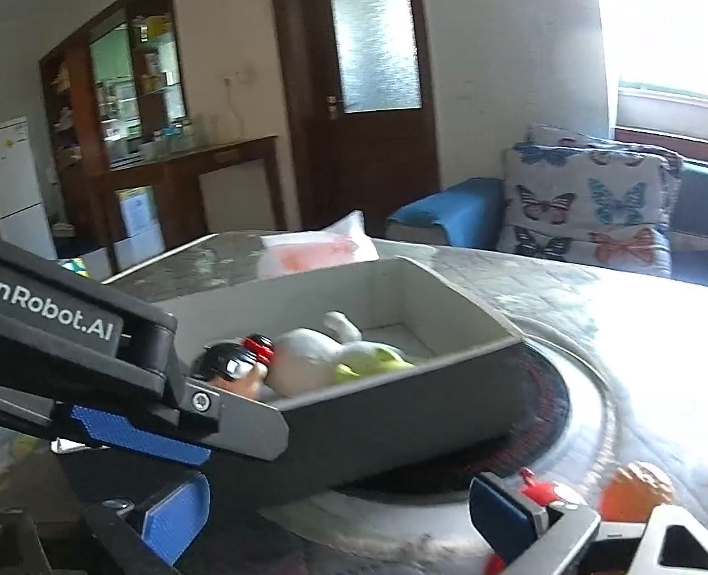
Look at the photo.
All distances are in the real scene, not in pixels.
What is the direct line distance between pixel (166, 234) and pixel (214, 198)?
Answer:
0.66 m
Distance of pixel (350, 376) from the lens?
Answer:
0.33 m
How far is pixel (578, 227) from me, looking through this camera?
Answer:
1.51 m
